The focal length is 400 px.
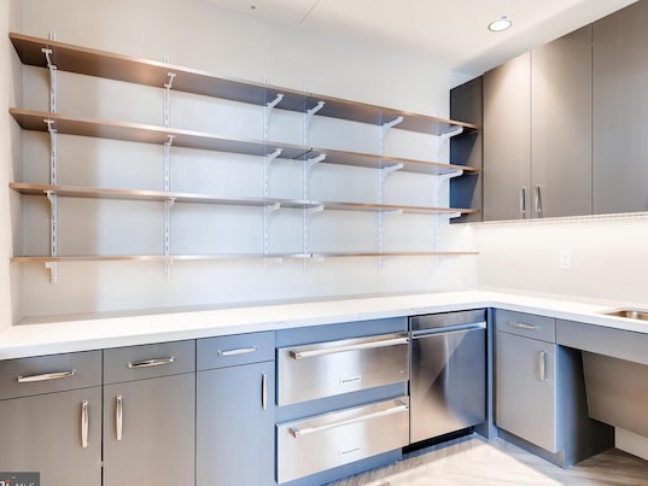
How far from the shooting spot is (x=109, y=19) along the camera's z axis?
6.89 ft

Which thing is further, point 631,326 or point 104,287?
point 104,287

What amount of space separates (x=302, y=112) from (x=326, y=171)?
394mm

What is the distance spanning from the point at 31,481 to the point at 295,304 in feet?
4.28

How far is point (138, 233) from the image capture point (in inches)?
84.1

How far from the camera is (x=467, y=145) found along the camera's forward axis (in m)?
2.97

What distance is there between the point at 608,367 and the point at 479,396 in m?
0.72

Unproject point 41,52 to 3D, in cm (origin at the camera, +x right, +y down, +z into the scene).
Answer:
(-122, -83, 182)

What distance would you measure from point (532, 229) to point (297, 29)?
2.07 m

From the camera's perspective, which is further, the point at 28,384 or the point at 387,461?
the point at 387,461

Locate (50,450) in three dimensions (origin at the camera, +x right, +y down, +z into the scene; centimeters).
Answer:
(-96, 73, 148)

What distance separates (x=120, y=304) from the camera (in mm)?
2099

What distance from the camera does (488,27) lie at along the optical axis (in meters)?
2.49

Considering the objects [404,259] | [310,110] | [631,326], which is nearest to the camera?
[631,326]

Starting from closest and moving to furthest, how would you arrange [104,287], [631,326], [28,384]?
[28,384] < [631,326] < [104,287]

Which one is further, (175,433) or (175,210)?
(175,210)

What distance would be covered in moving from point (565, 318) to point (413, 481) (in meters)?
1.14

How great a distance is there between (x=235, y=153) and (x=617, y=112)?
207 cm

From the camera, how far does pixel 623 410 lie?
200 cm

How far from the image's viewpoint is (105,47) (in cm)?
209

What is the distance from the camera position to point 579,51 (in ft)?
7.23

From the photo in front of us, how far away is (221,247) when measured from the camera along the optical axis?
2.31 m

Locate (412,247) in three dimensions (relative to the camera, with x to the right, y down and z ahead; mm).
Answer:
(650, 35, 2949)
